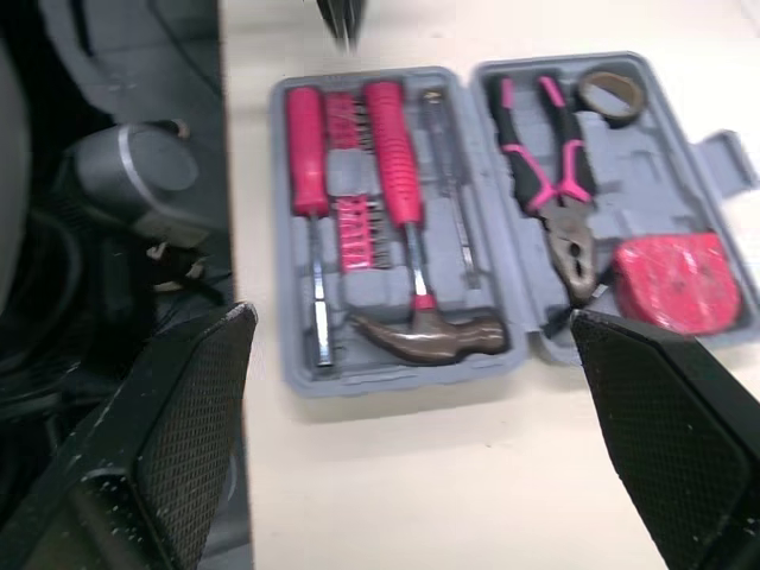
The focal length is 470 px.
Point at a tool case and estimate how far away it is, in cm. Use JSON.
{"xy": [663, 184], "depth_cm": 27.3}
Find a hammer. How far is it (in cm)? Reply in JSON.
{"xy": [434, 341], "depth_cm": 22.2}
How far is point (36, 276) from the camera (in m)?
0.24
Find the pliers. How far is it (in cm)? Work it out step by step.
Pixel: (563, 204)
Endpoints: (516, 198), (591, 175)
Apparent size = sqrt((591 - 516)^2 + (198 - 175)^2) = 78 px
Actual size: about 4.6 cm
Depth = focal length * actual size / apparent size = 470 * 4.6 / 78 = 27.7 cm
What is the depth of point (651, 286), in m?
0.23
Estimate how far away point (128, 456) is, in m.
0.05
